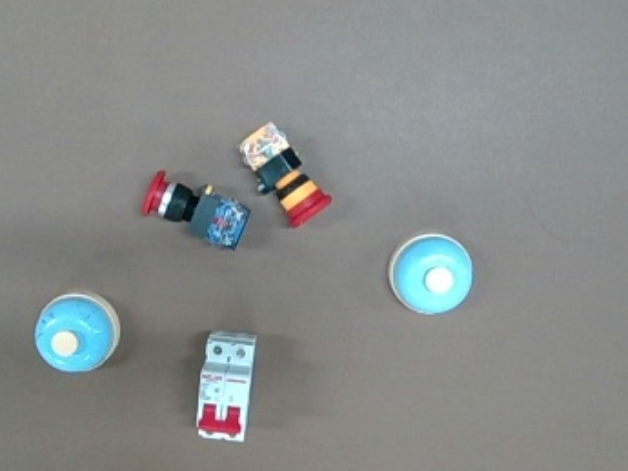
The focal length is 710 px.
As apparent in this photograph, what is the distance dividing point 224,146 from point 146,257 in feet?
0.354

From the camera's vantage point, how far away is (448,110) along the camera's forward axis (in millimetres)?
550

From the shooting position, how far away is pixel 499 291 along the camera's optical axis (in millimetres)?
566

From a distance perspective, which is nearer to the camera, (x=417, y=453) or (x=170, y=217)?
(x=170, y=217)

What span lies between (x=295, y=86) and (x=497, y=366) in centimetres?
27.6

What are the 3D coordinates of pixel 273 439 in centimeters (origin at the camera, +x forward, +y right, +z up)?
(57.5, -3.3, -16.8)

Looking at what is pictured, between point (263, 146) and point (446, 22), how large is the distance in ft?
0.556

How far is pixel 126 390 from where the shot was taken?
0.568m

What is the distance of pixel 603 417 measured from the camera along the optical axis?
57.9 cm

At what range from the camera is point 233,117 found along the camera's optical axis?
0.547m

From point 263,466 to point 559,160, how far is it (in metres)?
0.342

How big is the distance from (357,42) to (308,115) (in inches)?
2.61

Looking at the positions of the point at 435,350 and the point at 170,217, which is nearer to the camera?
the point at 170,217

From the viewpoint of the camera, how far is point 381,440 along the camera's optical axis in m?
0.577

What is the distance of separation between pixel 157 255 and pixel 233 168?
0.303ft

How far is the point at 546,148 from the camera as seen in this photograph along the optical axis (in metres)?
0.555

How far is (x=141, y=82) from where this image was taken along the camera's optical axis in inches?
21.34

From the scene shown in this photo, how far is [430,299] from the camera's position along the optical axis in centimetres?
53.0

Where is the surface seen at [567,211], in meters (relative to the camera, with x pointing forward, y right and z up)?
(0.561, 0.198, 0.018)

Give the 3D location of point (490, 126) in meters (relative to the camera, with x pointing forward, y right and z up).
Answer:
(0.553, 0.136, 0.084)
